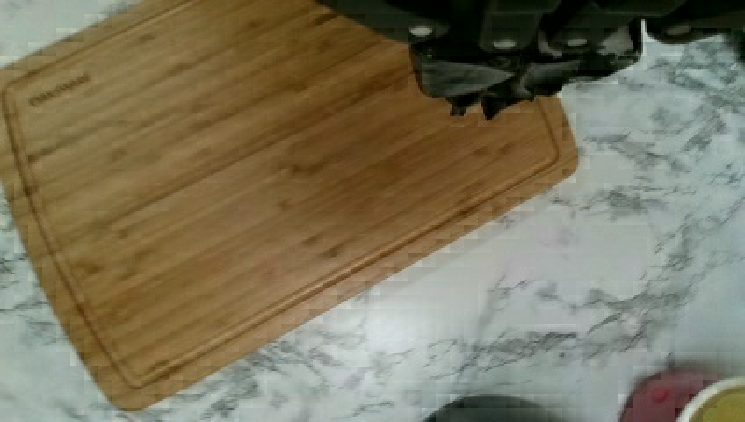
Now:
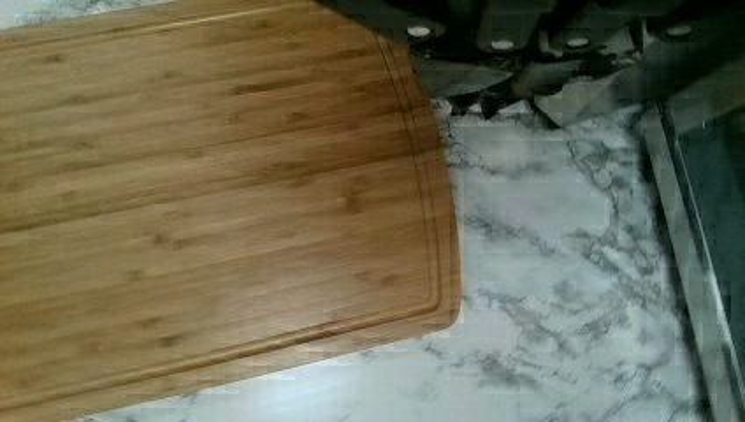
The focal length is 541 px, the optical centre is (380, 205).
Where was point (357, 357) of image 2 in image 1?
[496, 225]
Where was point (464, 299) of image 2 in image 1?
[578, 148]
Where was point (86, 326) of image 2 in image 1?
[259, 258]
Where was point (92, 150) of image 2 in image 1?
[210, 108]
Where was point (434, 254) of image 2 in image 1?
[539, 114]
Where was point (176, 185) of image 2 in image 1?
[293, 118]
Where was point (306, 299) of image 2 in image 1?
[440, 184]
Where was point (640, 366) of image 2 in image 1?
out of view
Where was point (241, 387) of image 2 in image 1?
[405, 277]
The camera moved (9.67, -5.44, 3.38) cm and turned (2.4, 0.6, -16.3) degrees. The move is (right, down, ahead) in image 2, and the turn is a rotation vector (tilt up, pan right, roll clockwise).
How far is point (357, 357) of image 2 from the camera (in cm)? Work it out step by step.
Match in image 1: (496, 225)
Lens distortion: small
Without the rotation = (496, 225) rotated by (-2.4, -0.6, 16.3) degrees = (477, 278)
Disparity in x = 477 − 357 = 120 px
Pixels from centre = 477 − 380 = 97 px
Depth = (focal length × move right − pixels from centre × move ahead) / disparity = (541 × 9.67 − 97 × 3.38) / 120 = (5231.47 − 327.86) / 120 = 4903.61 / 120 = 40.9 cm
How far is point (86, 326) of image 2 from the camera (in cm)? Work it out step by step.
Match in image 1: (259, 258)
Lens distortion: small
Without the rotation = (259, 258) rotated by (-2.4, -0.6, 16.3) degrees = (239, 244)
Disparity in x = 239 − 86 = 153 px
Pixels from centre = 239 − 380 = -141 px
Depth = (focal length × move right − pixels from centre × move ahead) / disparity = (541 × 9.67 − (-141) × 3.38) / 153 = (5231.47 − (-476.58)) / 153 = 5708.05 / 153 = 37.3 cm
